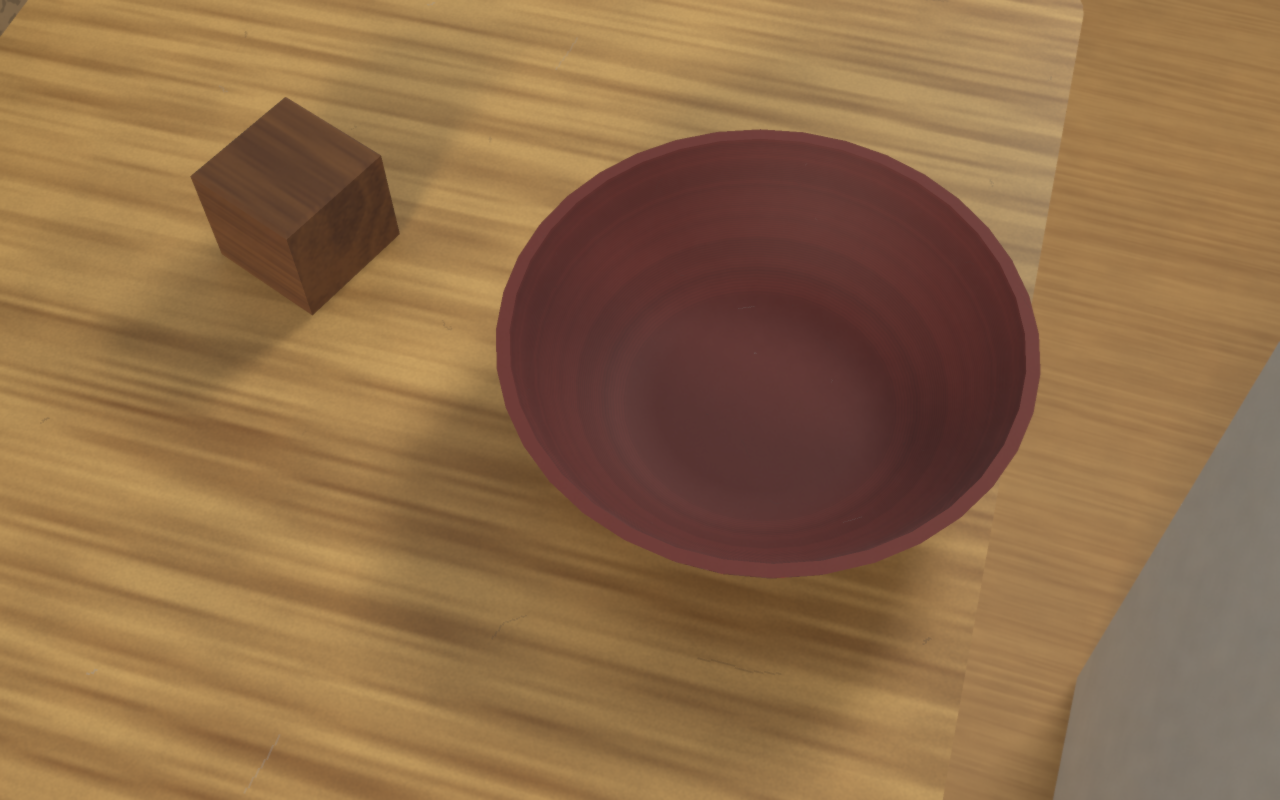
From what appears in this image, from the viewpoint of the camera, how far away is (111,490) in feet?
1.127

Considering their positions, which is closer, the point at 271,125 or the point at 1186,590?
the point at 271,125

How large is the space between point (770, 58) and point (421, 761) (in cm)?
21.4

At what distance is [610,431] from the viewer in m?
0.342

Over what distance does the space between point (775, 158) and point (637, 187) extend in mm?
34

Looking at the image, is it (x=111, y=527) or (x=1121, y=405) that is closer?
(x=111, y=527)

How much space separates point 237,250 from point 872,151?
15.6 centimetres

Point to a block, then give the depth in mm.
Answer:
[298, 204], 347 mm

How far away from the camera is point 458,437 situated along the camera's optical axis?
1.147ft

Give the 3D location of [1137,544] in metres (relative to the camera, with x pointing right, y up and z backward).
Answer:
(0.399, -0.116, -1.207)

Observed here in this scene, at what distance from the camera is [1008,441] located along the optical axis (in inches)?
12.19

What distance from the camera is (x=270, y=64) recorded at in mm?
415

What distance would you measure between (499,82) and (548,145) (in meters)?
0.027

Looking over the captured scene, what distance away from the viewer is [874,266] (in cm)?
35.9

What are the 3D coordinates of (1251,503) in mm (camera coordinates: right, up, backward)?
(296, -50, -729)

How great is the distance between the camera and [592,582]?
1.080 ft

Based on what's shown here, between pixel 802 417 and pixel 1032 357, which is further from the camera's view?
pixel 802 417

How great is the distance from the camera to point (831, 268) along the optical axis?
363 mm
